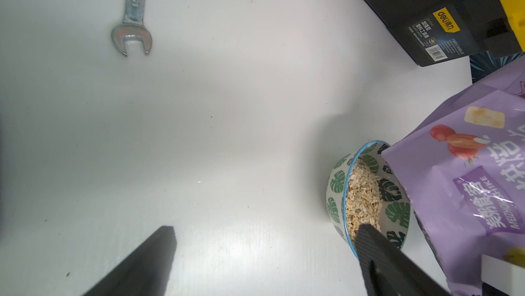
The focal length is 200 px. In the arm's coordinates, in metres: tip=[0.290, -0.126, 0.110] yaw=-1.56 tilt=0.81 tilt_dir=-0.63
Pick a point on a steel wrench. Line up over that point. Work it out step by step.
Steel wrench: pixel (130, 30)
Spot straight below the gripper: (207, 195)
Offset right in the image ≈ -0.067 m
Offset up in the image ≈ 0.124 m
Image right, in the arm's axes = (cos(yaw), sin(yaw)) = (cos(-1.56), sin(-1.56)) = (0.011, -1.000)
Image up, in the arm's axes = (-sin(yaw), cos(yaw)) = (1.000, 0.011)
Move = offset right × image right + offset up × image up = -0.067 × (0.011, -1.000) + 0.124 × (1.000, 0.011) = (0.123, 0.068) m
New position = tip + move = (0.290, -0.126) + (0.123, 0.068) = (0.413, -0.058) m
Distance to move = √(0.123² + 0.068²) = 0.141 m
Lined up before moving (within 0.02 m)? 0.141 ≥ 0.02, so no
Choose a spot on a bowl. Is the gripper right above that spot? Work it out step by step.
Bowl: pixel (396, 210)
Spot straight below the gripper: (207, 195)
Offset right in the image ≈ 0.217 m
Offset up in the image ≈ -0.031 m
Image right, in the arm's axes = (cos(yaw), sin(yaw)) = (cos(-1.56), sin(-1.56)) = (0.011, -1.000)
Image up, in the arm's axes = (-sin(yaw), cos(yaw)) = (1.000, 0.011)
Move = offset right × image right + offset up × image up = 0.217 × (0.011, -1.000) + (-0.031) × (1.000, 0.011) = (-0.029, -0.217) m
New position = tip + move = (0.290, -0.126) + (-0.029, -0.217) = (0.261, -0.343) m
Distance to move = √((-0.029)² + (-0.217)²) = 0.219 m
Lined up (within 0.02 m)? 0.219 ≥ 0.02, so no
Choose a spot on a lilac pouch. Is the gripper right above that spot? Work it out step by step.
Lilac pouch: pixel (469, 166)
Spot straight below the gripper: (207, 195)
Offset right in the image ≈ 0.183 m
Offset up in the image ≈ 0.024 m
Image right, in the arm's axes = (cos(yaw), sin(yaw)) = (cos(-1.56), sin(-1.56)) = (0.011, -1.000)
Image up, in the arm's axes = (-sin(yaw), cos(yaw)) = (1.000, 0.011)
Move = offset right × image right + offset up × image up = 0.183 × (0.011, -1.000) + 0.024 × (1.000, 0.011) = (0.026, -0.183) m
New position = tip + move = (0.290, -0.126) + (0.026, -0.183) = (0.316, -0.309) m
Distance to move = √(0.026² + (-0.183)²) = 0.185 m
Lined up (within 0.02 m)? 0.185 ≥ 0.02, so no
